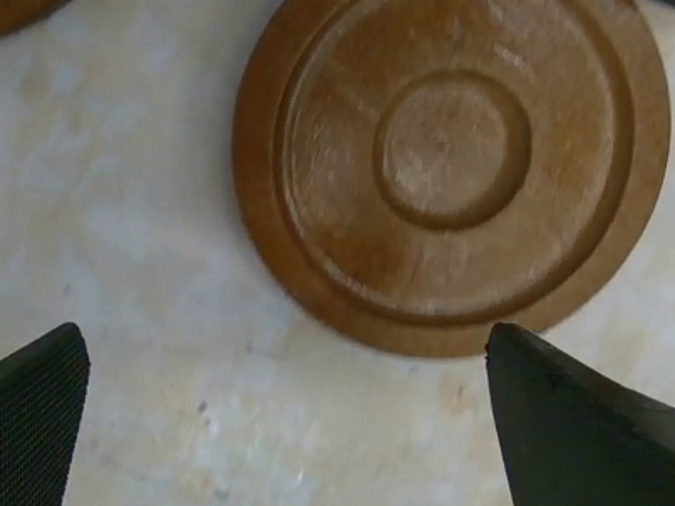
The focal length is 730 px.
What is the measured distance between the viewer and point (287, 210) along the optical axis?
7.04 inches

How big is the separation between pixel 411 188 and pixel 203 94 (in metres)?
0.057

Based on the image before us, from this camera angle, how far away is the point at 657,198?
0.202m

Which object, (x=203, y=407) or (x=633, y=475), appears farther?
(x=203, y=407)

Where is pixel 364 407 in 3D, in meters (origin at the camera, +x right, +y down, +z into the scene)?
(0.007, 0.044, 0.207)

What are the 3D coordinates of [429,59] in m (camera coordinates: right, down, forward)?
(0.022, -0.047, 0.176)

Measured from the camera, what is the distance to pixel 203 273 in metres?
0.190

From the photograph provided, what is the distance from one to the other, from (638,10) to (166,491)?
0.178 metres

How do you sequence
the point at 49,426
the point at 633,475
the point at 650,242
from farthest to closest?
the point at 650,242, the point at 49,426, the point at 633,475

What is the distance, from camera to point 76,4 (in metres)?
0.168

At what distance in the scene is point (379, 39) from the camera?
172mm

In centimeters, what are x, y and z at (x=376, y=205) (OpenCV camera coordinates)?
(0.9, -1.2, 18.4)

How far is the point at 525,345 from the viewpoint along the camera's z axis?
13.2cm

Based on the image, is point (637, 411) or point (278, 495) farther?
point (278, 495)

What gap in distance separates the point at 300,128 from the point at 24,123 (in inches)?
2.70

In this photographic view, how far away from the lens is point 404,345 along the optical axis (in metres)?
0.192

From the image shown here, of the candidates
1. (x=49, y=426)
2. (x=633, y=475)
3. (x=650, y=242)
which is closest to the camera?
(x=633, y=475)

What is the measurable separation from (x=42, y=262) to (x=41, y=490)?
3.16 inches

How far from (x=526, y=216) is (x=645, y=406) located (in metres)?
0.092

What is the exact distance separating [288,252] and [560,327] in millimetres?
82

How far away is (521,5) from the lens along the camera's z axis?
17.5 cm

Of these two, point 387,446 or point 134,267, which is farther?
point 387,446

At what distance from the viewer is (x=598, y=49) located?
7.11 inches
